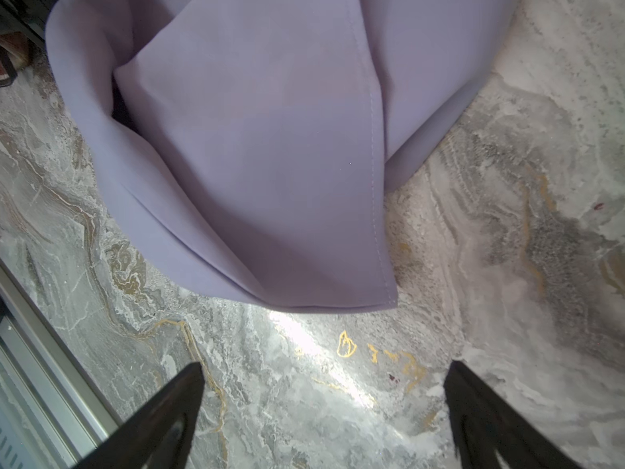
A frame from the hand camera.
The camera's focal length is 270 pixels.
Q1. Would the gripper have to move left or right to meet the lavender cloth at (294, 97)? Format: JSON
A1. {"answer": "left"}

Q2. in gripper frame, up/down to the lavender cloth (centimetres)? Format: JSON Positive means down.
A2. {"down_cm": -8.0}

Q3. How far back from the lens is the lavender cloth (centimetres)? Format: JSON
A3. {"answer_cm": 15.1}

